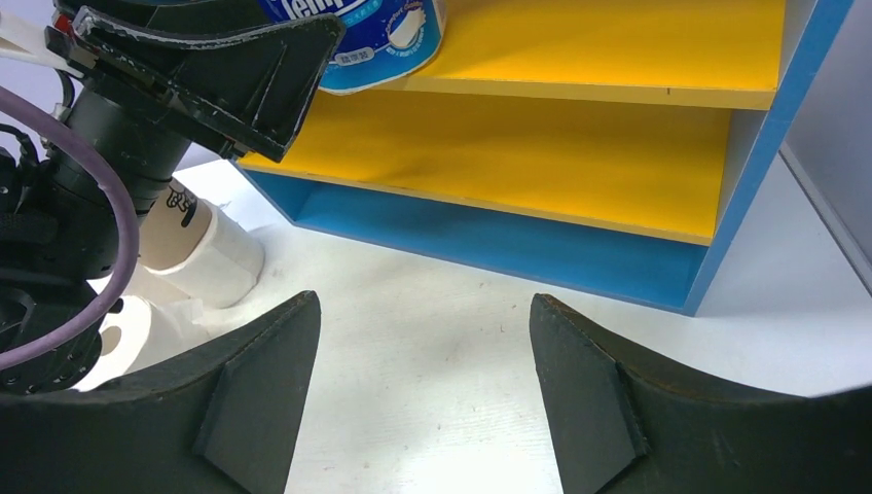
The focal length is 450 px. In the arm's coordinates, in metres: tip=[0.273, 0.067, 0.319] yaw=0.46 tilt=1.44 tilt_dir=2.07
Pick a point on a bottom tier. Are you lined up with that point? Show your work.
Bottom tier: pixel (633, 268)
Where the gripper would land if lowered vertically: (531, 443)
Error right in the image: about 0.124 m
Error up in the image: about 0.157 m
Image right, in the arm's axes = (cos(yaw), sin(yaw)) = (cos(0.46), sin(0.46)) = (0.896, 0.444)
Image up, in the arm's axes = (-sin(yaw), cos(yaw)) = (-0.444, 0.896)
Move = error right * image right + error up * image up = 0.124 * (0.896, 0.444) + 0.157 * (-0.444, 0.896) = (0.041, 0.196) m
New position = tip + move = (0.273, 0.067) + (0.041, 0.196) = (0.314, 0.263) m
Distance to move = sqrt(0.041^2 + 0.196^2) = 0.200 m
Lined up (within 0.02 m)? 0.200 >= 0.02, so no
